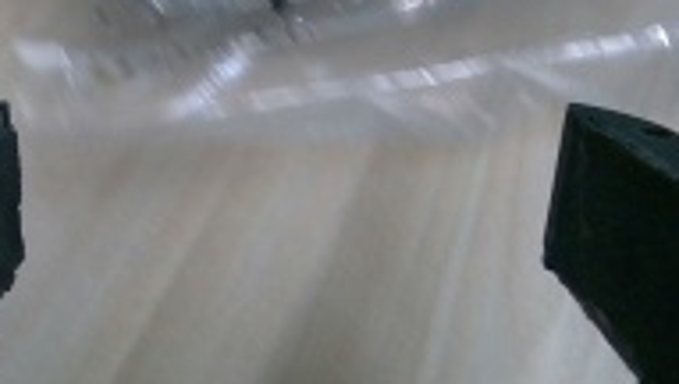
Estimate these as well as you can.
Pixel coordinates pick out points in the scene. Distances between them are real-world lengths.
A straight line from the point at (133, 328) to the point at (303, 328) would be 3 centimetres long.
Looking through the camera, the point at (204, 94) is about 16 centimetres away.
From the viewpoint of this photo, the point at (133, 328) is 14 centimetres away.
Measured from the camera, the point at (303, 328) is 14 centimetres away.
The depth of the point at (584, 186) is 10 centimetres.
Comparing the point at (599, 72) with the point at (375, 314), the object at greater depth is the point at (599, 72).
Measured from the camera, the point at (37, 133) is 15 centimetres away.
